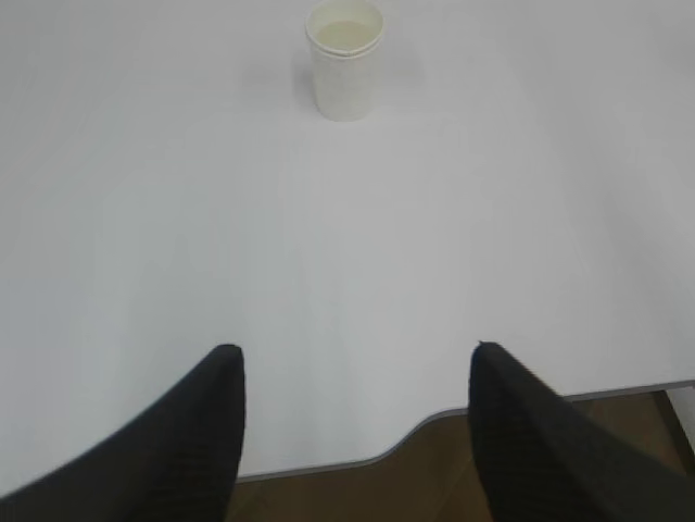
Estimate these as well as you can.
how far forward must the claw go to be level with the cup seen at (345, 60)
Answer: About 36.3 centimetres.
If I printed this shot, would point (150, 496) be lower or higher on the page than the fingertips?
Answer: Lower.
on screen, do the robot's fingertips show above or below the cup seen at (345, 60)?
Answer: Below.
